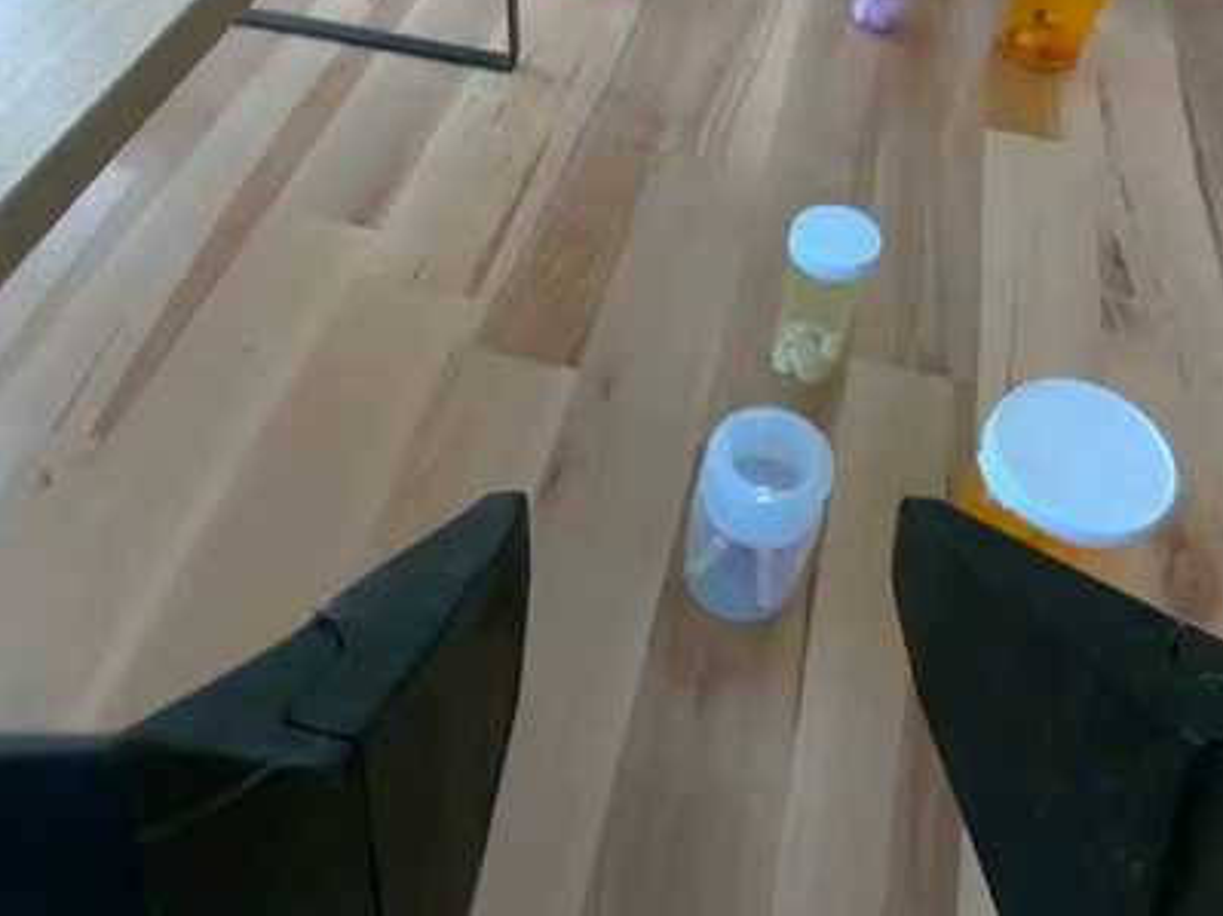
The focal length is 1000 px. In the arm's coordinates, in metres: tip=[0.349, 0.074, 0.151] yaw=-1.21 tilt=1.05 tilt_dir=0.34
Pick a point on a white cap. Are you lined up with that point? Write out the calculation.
White cap: at (1074, 461)
Spot straight below the gripper: (660, 903)
Error right in the image ≈ 0.097 m
Error up in the image ≈ 0.082 m
Image right, in the arm's axes = (cos(yaw), sin(yaw)) = (cos(-1.21), sin(-1.21)) = (0.353, -0.936)
Image up, in the arm's axes = (-sin(yaw), cos(yaw)) = (0.936, 0.353)
Move = error right × image right + error up × image up = 0.097 × (0.353, -0.936) + 0.082 × (0.936, 0.353) = (0.111, -0.062) m
Goal = tip + move = (0.349, 0.074) + (0.111, -0.062) = (0.460, 0.012) m
Distance to move = √(0.111² + (-0.062)²) = 0.127 m
Lined up (within 0.02 m)? 0.127 ≥ 0.02, so no
